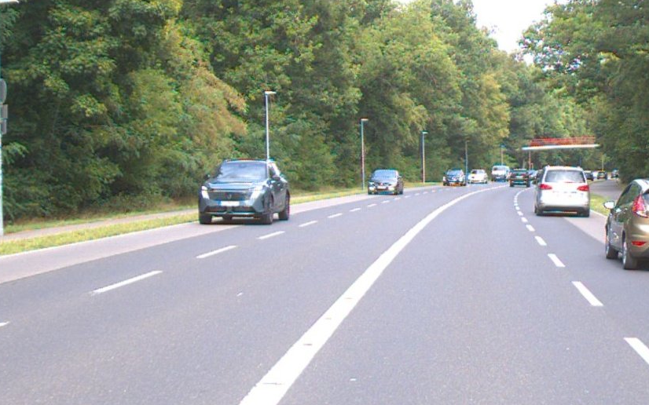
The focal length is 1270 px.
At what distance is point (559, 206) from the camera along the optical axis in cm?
4262

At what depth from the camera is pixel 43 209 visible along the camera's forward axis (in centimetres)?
4360

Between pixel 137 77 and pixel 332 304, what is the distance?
3494 cm

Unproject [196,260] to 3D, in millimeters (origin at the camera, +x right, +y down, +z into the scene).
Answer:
(-2059, 905, 21012)

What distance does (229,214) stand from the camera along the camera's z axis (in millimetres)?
34187

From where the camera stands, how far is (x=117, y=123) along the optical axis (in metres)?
48.8

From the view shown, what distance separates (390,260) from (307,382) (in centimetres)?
1230

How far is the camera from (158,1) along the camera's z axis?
40.4 m

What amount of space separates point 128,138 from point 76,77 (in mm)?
8679

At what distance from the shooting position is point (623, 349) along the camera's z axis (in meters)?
11.1

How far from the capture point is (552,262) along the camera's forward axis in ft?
71.1

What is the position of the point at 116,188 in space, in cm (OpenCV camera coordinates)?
(-826, -53, 5200)

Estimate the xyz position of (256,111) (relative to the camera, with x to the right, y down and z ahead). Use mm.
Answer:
(-3859, -4954, 73464)

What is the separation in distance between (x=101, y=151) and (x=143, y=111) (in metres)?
2.29

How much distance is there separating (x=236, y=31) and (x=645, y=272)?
183ft

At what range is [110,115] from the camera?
48059 mm

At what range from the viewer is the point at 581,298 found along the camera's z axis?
15621 mm

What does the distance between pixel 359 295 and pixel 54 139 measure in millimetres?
31525
